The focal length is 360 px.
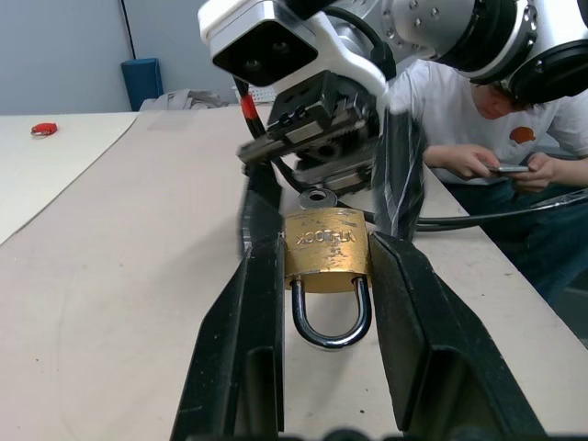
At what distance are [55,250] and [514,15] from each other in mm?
373

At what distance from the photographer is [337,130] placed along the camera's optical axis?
17.7 cm

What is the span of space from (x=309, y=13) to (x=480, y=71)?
0.577 ft

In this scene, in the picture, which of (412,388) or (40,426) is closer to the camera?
(412,388)

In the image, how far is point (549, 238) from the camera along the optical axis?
3.015ft

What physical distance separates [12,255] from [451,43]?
363mm

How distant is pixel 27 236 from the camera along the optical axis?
1.002 feet

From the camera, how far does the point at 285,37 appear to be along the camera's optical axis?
6.02 inches

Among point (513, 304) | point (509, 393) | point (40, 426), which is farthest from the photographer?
point (513, 304)

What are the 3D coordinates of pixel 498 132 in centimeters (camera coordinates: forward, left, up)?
(88.3, -50.0, 22.5)

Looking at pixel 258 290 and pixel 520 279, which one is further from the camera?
pixel 520 279

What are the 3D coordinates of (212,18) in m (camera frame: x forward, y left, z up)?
(0.157, 0.036, 0.090)

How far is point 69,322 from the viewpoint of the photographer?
0.717ft

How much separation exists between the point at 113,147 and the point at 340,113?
1.307ft

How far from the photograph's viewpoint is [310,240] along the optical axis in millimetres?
102

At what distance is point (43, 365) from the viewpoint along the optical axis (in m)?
0.194

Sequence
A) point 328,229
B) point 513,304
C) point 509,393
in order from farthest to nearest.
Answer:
point 513,304 > point 328,229 > point 509,393

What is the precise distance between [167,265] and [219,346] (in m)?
0.212

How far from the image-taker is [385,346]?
83 mm

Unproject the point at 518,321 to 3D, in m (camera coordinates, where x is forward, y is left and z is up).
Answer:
(0.215, -0.133, -0.058)

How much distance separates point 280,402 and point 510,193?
100.6 cm

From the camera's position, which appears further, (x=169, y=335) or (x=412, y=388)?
(x=169, y=335)

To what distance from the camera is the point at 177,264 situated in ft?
0.859
